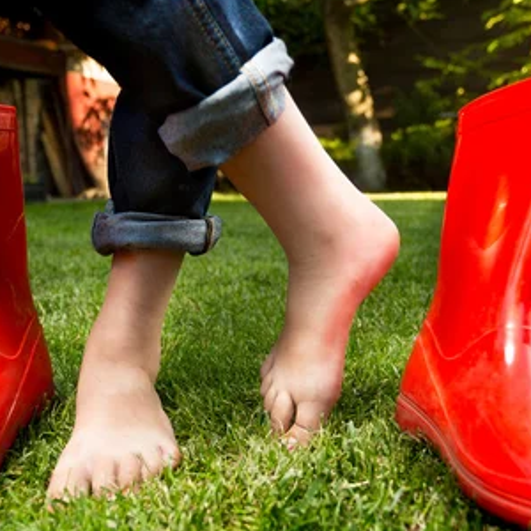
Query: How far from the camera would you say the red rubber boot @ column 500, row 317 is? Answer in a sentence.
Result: The estimated depth of the red rubber boot @ column 500, row 317 from the camera is 21.3 inches.
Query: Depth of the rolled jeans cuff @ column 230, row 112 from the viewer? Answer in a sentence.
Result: From the lens, the rolled jeans cuff @ column 230, row 112 is about 21.4 inches away.
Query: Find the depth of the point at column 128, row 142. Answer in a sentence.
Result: The point at column 128, row 142 has a depth from the camera of 24.9 inches.
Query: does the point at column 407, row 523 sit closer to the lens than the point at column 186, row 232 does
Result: Yep
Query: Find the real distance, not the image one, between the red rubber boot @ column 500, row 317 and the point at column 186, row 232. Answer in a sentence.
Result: The direct distance between the red rubber boot @ column 500, row 317 and the point at column 186, row 232 works out to 9.0 inches.
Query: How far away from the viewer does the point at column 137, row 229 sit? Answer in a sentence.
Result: In camera coordinates, the point at column 137, row 229 has a depth of 24.5 inches.
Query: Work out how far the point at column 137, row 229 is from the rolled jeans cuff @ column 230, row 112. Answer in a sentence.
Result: The 3D distance between the point at column 137, row 229 and the rolled jeans cuff @ column 230, row 112 comes to 4.8 inches.
